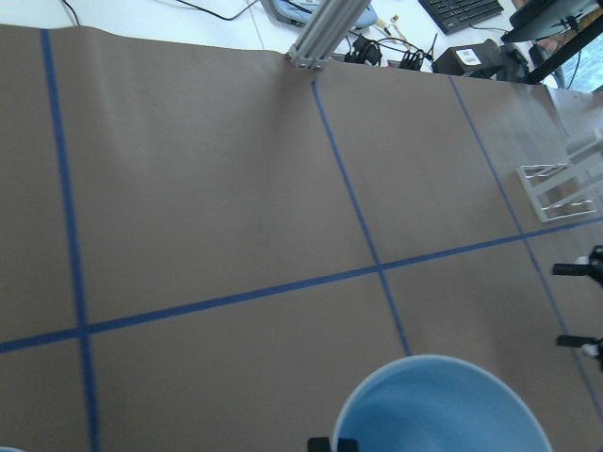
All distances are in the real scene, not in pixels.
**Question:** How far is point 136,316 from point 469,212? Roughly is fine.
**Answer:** ~24 inches.

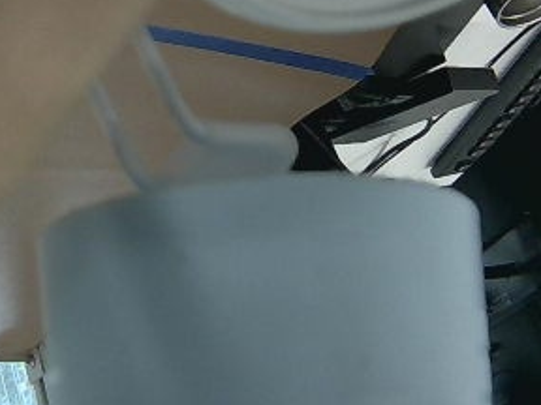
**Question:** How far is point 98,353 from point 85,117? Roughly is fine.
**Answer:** ~13 inches.

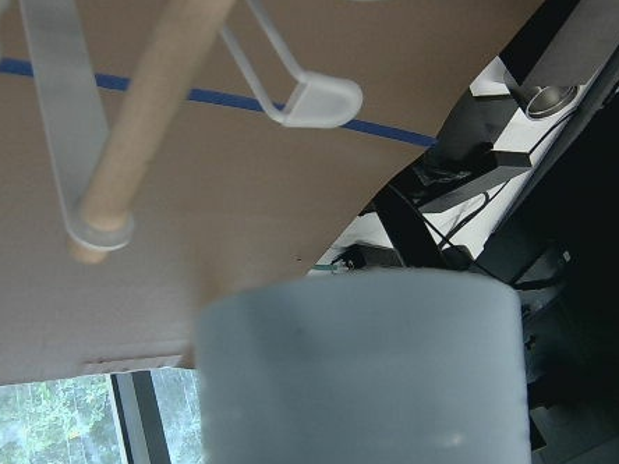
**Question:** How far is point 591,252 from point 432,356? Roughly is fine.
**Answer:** ~19 inches.

